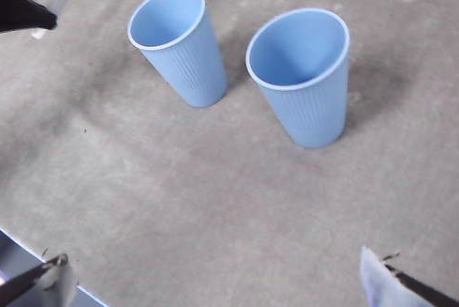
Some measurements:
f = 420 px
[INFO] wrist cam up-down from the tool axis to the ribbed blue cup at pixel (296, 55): up 4.3 cm
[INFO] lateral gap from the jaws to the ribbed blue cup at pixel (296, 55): right 6.9 cm
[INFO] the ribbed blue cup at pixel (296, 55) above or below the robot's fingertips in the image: above
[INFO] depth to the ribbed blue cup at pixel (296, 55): 38.6 cm
